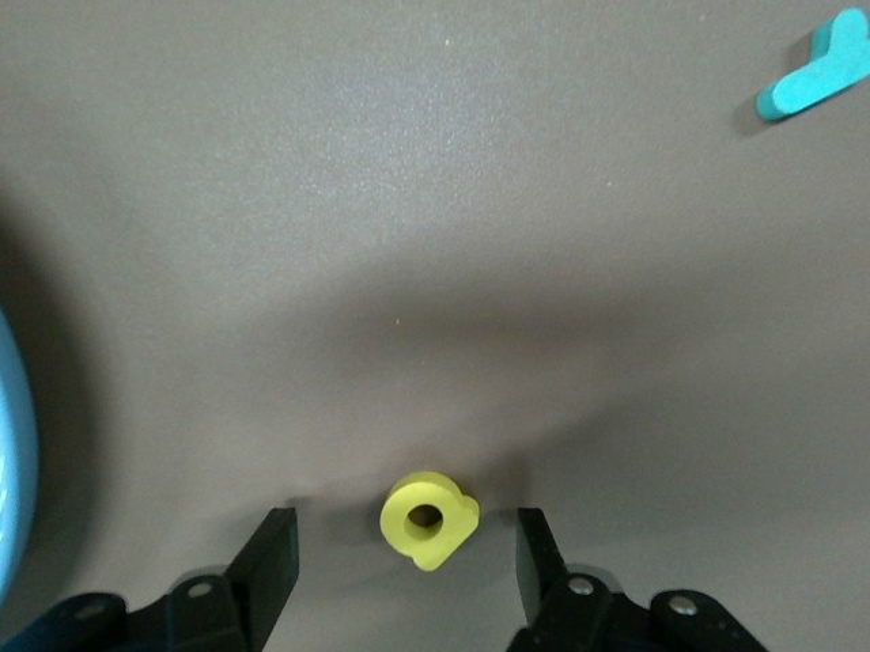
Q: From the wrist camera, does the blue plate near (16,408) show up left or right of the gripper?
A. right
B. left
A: B.
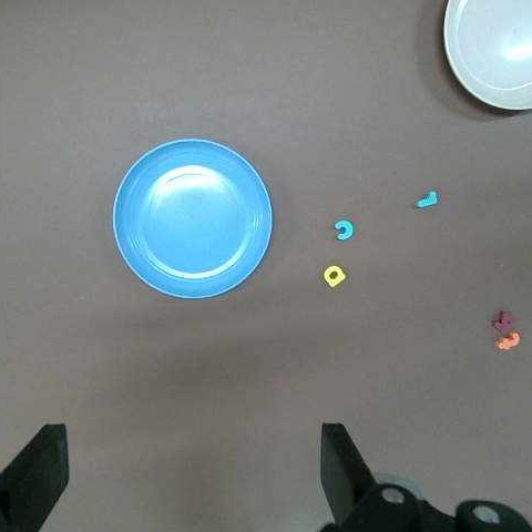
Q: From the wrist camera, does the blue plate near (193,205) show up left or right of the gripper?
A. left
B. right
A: A.
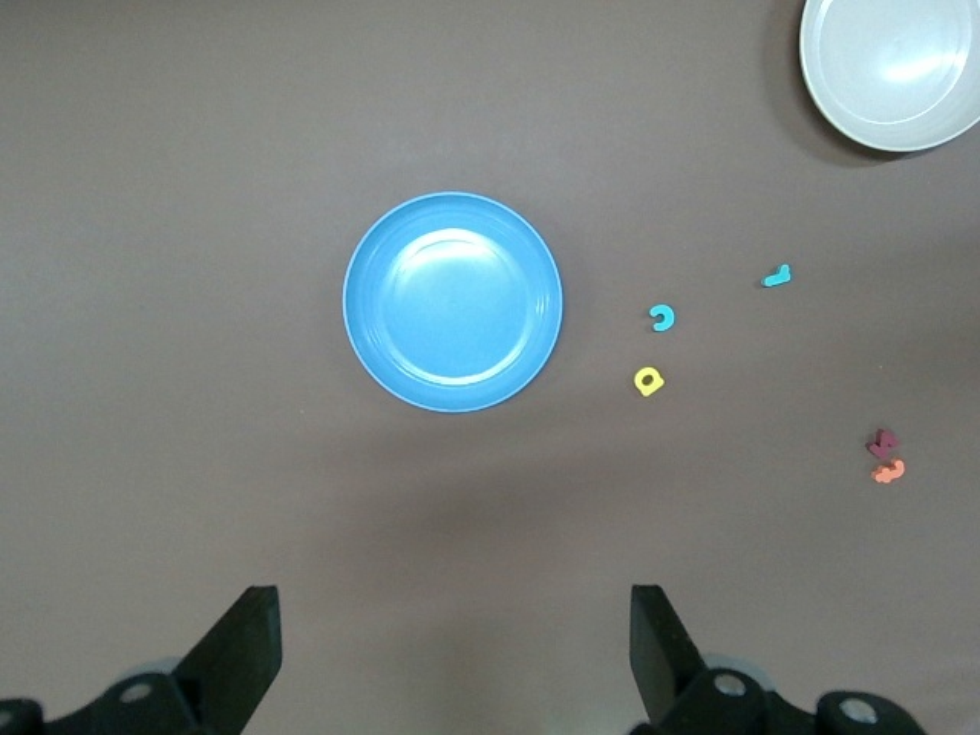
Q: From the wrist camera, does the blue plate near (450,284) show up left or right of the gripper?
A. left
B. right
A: A.
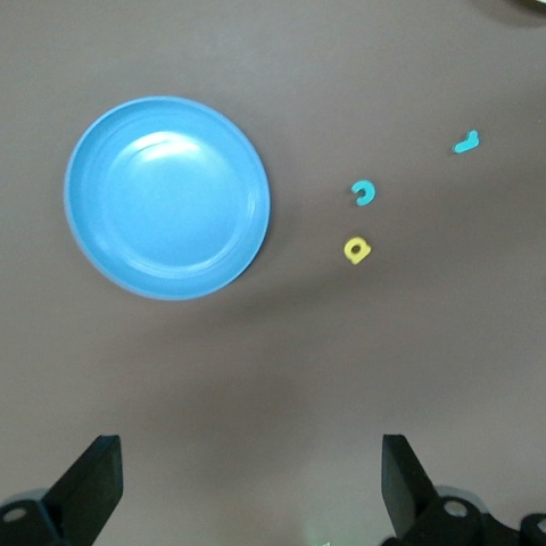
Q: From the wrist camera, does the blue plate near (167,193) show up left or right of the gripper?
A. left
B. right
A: A.
